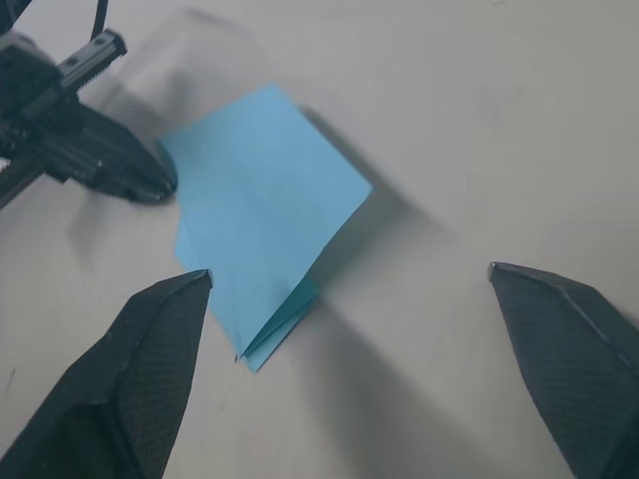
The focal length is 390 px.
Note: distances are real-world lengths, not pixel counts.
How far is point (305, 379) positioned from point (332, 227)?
1.87 inches

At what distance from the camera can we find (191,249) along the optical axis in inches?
6.23

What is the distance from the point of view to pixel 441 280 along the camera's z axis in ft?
0.367

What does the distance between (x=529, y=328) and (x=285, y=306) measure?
72mm

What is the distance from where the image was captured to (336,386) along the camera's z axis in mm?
115

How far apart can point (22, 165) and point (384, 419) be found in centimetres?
18.5

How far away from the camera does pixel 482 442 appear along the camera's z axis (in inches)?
3.62

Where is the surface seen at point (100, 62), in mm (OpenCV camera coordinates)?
(-107, -85, 188)

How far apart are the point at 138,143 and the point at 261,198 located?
81 millimetres

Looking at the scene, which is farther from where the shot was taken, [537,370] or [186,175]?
[186,175]

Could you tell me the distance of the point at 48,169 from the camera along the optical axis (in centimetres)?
17.8

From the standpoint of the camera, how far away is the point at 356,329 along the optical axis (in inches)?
4.65

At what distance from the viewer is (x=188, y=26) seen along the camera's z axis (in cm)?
23.6

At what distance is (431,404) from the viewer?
10.1cm

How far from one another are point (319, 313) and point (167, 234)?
0.280 feet

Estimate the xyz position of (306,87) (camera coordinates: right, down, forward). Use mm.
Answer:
(-6, -65, 169)

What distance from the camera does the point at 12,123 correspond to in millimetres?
166

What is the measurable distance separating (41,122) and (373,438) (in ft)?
0.615

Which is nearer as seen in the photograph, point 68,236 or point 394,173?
point 394,173

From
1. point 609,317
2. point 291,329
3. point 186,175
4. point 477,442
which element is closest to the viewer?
point 609,317

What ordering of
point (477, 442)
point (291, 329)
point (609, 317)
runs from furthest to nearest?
point (291, 329) > point (477, 442) > point (609, 317)

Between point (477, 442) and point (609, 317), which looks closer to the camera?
point (609, 317)

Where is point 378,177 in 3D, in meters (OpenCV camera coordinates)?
(0.020, -0.020, 0.134)
